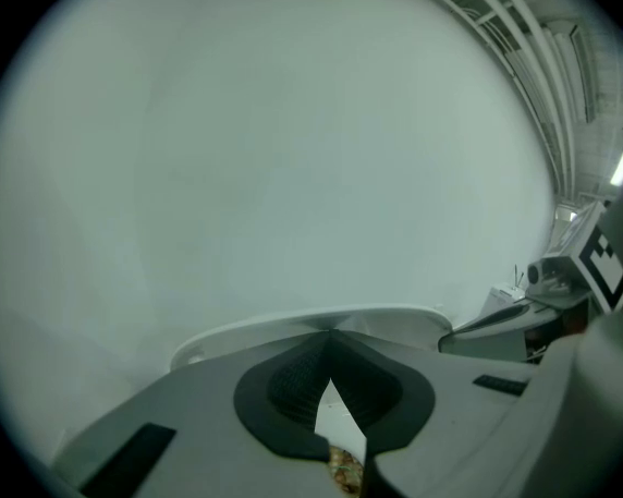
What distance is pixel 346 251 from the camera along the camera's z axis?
1.819 ft

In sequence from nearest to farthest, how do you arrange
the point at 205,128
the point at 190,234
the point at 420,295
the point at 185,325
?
the point at 205,128 < the point at 190,234 < the point at 185,325 < the point at 420,295

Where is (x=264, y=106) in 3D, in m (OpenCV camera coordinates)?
(-0.138, -0.398, 0.371)

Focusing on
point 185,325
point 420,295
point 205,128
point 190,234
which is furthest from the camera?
point 420,295

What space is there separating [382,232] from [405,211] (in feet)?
0.408

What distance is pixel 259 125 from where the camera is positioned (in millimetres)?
390

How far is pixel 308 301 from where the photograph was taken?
0.588m

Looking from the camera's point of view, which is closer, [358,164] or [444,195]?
[358,164]

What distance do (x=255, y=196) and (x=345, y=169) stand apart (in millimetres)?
282

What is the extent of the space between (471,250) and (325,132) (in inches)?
38.22

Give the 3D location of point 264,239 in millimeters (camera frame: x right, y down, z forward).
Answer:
(-145, -30, 493)

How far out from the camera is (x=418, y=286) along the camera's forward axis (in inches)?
26.65

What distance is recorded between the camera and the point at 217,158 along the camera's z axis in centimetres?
39.9

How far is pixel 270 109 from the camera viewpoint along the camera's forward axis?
0.378 metres

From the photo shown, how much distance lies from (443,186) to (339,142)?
1.600ft

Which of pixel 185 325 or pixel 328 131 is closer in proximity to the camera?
pixel 328 131

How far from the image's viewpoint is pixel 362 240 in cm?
55.3

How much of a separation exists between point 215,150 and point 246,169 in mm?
107

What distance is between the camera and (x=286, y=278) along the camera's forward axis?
1.788 ft

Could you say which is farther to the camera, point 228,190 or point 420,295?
point 420,295

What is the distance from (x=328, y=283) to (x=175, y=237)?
531mm

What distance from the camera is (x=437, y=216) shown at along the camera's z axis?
1.910 ft

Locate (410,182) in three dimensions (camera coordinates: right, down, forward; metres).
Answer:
(0.356, -0.247, 0.517)
